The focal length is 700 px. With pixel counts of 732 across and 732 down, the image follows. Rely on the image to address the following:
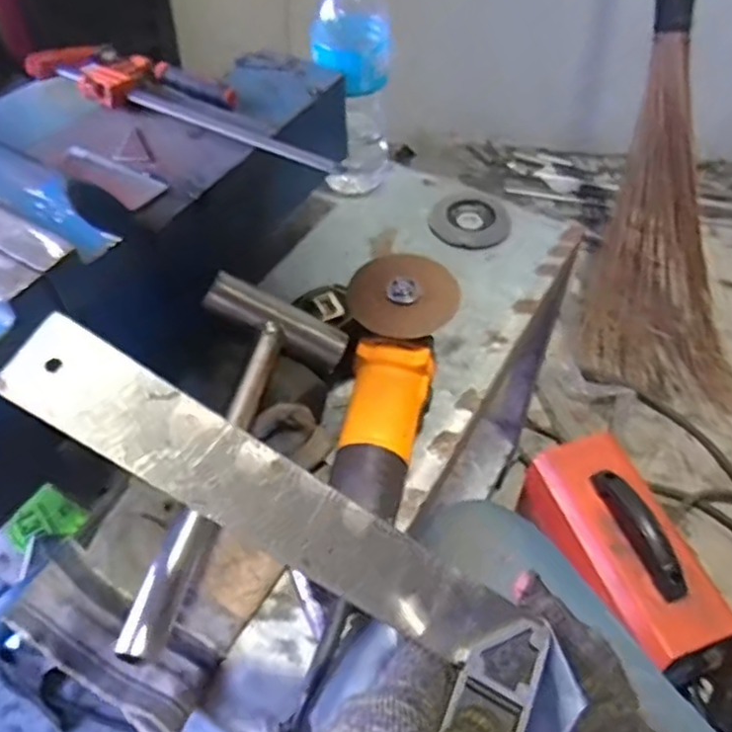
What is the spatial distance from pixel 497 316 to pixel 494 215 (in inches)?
6.32

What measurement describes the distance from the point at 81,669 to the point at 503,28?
1.72 metres

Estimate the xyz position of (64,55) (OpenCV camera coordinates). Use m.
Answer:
(-0.264, -0.272, 0.615)

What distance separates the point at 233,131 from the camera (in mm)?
569

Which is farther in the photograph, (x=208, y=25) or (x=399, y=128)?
(x=399, y=128)

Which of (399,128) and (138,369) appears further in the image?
(399,128)

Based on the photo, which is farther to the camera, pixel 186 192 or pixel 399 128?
pixel 399 128

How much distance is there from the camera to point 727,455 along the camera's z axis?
122.4cm

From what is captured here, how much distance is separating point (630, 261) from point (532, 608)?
1126 mm

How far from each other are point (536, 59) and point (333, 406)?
4.766ft

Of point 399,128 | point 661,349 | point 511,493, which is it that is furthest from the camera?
point 399,128

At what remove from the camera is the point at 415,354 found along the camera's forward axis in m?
0.58

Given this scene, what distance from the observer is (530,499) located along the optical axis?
1.06m

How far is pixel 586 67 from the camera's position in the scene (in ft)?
5.44

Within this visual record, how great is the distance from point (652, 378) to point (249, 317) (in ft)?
3.31

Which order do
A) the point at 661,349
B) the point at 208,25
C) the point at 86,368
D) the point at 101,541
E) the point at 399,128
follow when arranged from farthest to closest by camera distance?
1. the point at 399,128
2. the point at 208,25
3. the point at 661,349
4. the point at 101,541
5. the point at 86,368

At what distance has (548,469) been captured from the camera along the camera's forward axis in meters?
1.01

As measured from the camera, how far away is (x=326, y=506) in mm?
353

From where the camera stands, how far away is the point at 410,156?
1718mm

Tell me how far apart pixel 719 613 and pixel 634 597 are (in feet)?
0.32

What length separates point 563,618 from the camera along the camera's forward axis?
0.39 metres

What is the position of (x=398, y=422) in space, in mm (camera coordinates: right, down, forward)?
(26, 45, 558)

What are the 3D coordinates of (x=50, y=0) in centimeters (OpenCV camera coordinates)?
(-64.9, -75.3, 144.0)
